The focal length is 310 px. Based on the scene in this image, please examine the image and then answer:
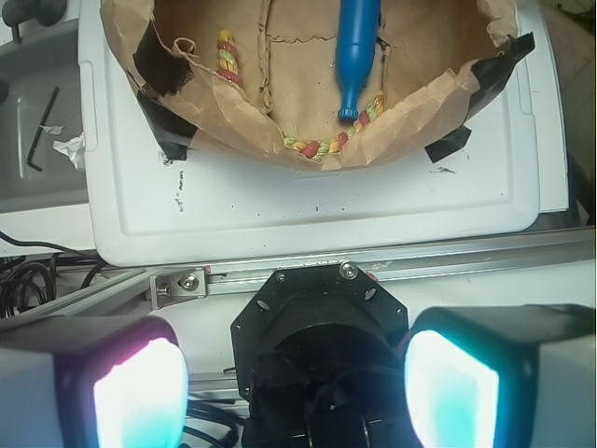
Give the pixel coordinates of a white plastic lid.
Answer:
(309, 210)

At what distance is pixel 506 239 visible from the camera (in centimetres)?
26.1

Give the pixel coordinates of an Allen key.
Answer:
(38, 132)

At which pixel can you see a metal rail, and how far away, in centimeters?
[391,260], 26.5 centimeters

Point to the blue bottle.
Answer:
(357,51)

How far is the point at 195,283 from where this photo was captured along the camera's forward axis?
270 millimetres

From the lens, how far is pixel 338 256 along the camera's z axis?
0.27 m
